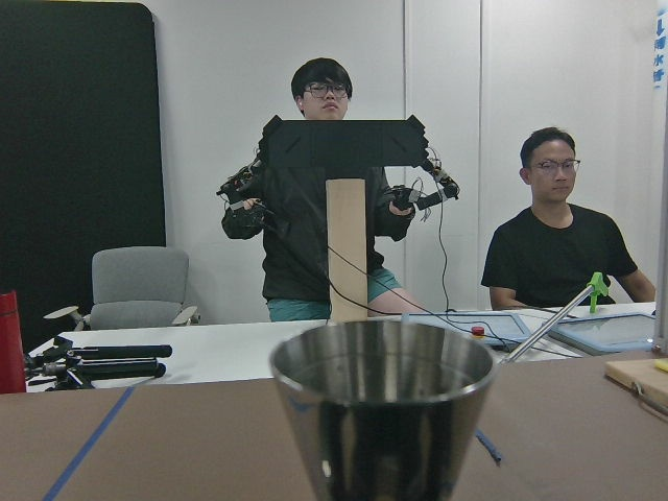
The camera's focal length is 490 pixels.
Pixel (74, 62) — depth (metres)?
2.190m
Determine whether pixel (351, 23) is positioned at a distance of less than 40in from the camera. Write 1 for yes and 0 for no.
0
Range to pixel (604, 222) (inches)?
70.4in
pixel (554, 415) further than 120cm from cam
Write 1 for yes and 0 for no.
0
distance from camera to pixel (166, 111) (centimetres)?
236.5cm
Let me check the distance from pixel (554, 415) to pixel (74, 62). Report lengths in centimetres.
241.6cm
